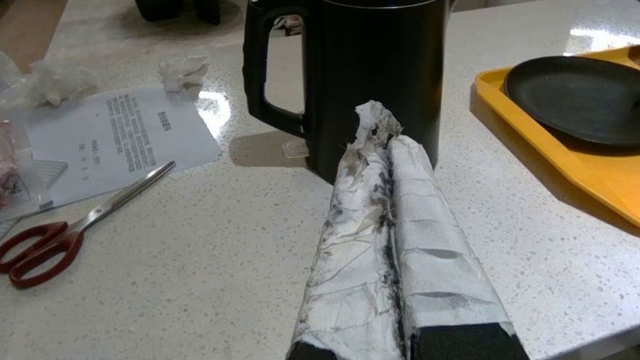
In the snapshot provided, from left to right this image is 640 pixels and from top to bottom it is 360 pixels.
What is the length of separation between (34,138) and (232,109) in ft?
0.740

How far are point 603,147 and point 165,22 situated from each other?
2.820 m

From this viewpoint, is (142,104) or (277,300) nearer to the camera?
(277,300)

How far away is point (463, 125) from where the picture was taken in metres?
0.532

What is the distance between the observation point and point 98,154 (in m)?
0.514

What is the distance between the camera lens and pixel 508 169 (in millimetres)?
468

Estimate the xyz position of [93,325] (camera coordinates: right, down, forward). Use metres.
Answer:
(-0.170, 0.109, 0.351)

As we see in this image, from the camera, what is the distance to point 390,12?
1.130 feet

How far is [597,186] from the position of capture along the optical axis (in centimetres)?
40.7

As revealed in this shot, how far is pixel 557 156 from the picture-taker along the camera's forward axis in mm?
435

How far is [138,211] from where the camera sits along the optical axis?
44.4 centimetres

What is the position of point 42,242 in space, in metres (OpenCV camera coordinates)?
(-0.238, 0.054, 0.403)

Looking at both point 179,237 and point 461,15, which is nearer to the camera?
point 179,237

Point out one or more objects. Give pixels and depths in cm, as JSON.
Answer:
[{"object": "kettle", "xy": [368, 51], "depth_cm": 36.5}]

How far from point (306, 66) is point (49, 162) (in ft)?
0.983

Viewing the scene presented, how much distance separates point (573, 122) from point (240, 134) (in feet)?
1.252

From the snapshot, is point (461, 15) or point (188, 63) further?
point (461, 15)

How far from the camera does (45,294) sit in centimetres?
37.4
